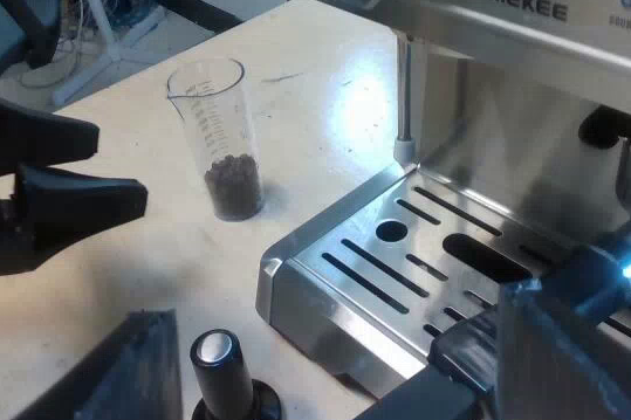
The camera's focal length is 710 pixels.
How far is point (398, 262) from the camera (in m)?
0.402
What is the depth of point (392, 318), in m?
0.372
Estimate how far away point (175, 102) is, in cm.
46.7
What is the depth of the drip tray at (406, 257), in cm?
42.4
